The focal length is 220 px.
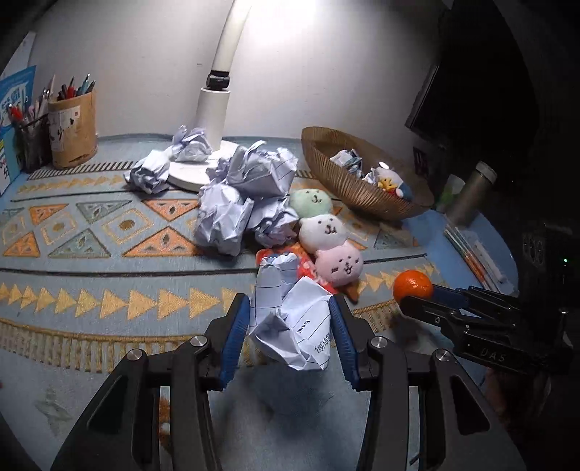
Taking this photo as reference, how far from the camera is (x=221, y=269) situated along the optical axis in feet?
0.65

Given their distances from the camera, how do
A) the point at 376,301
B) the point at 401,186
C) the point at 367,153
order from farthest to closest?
the point at 367,153 > the point at 401,186 > the point at 376,301

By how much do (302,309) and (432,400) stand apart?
0.248 ft

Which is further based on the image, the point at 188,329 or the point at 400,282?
the point at 400,282

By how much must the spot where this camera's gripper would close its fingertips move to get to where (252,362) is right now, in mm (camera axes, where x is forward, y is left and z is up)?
(15, 26, -53)

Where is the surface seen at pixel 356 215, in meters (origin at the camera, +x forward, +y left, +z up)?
(0.342, -0.110, 0.042)

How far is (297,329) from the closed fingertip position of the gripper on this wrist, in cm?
3.5

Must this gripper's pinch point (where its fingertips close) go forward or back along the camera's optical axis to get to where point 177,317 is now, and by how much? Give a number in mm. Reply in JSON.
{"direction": "forward", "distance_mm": 20}

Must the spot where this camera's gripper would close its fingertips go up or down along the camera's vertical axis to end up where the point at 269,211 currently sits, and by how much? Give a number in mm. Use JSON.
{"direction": "up", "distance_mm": 62}

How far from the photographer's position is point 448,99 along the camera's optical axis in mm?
298

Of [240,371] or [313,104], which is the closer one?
[240,371]

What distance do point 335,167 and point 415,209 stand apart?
131 mm

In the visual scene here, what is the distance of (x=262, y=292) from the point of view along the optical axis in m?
0.12

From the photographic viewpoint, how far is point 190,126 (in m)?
0.34

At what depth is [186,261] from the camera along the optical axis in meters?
0.19

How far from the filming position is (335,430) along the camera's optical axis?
118mm

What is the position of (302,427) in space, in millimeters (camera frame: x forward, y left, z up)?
(117, -10, -131)

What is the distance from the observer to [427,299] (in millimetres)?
155

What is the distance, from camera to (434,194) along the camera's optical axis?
19.03 inches

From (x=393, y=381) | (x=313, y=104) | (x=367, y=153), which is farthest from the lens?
(x=367, y=153)

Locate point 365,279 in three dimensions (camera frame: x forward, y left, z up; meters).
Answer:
(0.243, -0.090, -0.043)

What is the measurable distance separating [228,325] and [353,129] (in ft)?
1.62

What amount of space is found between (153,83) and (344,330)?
1.423 ft

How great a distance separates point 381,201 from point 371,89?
0.30m

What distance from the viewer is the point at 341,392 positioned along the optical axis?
0.14m

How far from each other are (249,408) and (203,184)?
23.9 cm

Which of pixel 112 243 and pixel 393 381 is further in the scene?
pixel 112 243
